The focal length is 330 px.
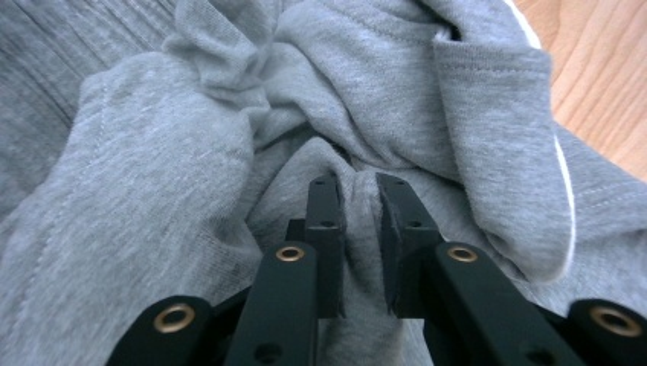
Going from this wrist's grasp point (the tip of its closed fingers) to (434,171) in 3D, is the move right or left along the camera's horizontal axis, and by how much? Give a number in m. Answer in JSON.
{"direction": "right", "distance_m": 0.033}

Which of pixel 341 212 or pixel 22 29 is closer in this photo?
pixel 341 212

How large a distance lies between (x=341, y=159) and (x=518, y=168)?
6.0 centimetres

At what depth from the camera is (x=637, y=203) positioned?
0.12m

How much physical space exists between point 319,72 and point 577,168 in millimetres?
112

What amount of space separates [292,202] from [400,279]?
0.177 ft

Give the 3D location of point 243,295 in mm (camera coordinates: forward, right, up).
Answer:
(70, -17, -24)

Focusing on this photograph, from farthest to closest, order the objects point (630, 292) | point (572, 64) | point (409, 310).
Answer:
point (572, 64) → point (630, 292) → point (409, 310)

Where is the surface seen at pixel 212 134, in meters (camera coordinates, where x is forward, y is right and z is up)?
(0.115, -0.038, 0.017)

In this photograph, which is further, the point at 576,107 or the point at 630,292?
the point at 576,107

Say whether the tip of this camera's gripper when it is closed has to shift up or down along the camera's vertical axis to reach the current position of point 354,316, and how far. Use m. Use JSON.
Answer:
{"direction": "down", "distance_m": 0.030}

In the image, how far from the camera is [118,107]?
119 millimetres

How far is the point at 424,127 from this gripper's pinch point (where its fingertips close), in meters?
0.04

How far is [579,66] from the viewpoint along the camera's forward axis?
0.18m

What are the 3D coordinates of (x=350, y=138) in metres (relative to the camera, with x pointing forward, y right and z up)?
(0.131, 0.010, 0.018)

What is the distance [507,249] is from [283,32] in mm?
132

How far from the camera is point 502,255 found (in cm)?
10.7

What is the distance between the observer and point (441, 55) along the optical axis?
9.7 cm

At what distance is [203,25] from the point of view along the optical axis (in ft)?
0.45

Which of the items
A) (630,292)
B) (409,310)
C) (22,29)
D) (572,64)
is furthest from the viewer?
(572,64)

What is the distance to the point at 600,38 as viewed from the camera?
0.19 m

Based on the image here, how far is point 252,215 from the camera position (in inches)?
4.81

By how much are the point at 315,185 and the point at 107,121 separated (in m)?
0.08

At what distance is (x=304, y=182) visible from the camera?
12.4cm

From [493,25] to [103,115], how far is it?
131mm

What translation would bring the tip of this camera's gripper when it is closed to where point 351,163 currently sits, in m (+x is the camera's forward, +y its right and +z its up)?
(0.025, 0.002, 0.016)
